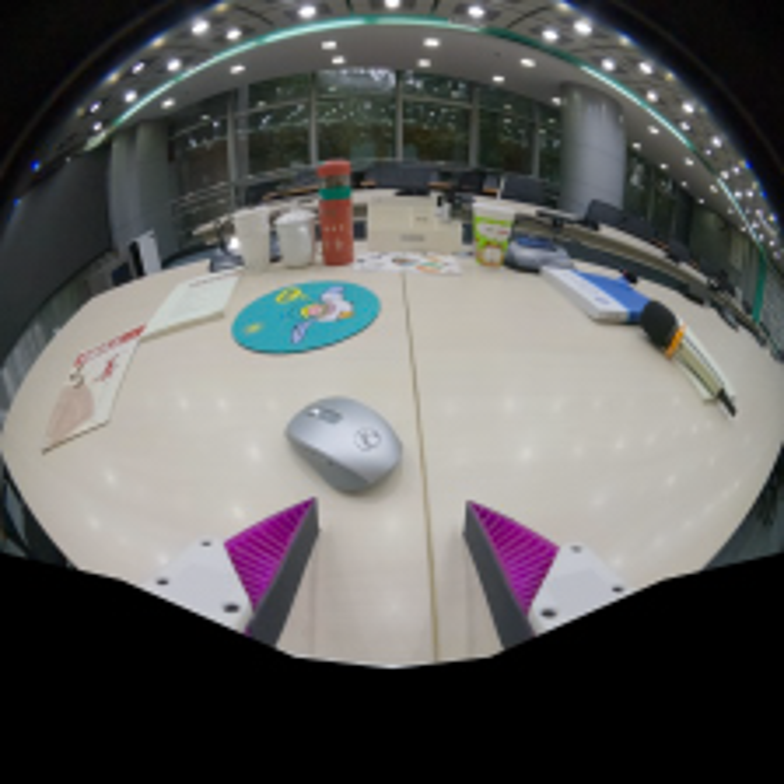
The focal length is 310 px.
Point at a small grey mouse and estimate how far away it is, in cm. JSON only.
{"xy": [344, 439], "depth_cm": 21.3}
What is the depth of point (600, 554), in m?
0.163
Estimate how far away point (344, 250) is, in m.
0.564
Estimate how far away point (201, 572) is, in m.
0.074
